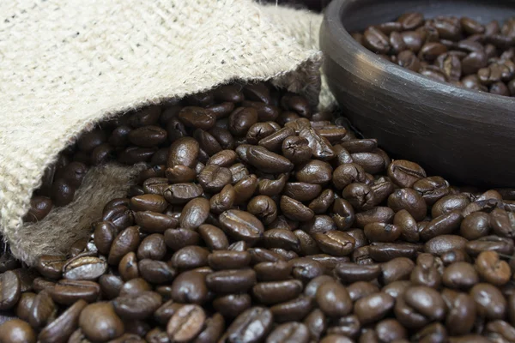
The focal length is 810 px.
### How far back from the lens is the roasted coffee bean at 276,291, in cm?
roughly 18.1cm

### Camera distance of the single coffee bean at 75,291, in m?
roughly 0.190m

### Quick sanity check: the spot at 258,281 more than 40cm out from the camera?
no

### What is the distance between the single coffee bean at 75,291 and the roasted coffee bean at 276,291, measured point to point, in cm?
roughly 4.8cm

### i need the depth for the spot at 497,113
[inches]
roughly 8.1in

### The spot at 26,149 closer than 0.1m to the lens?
no

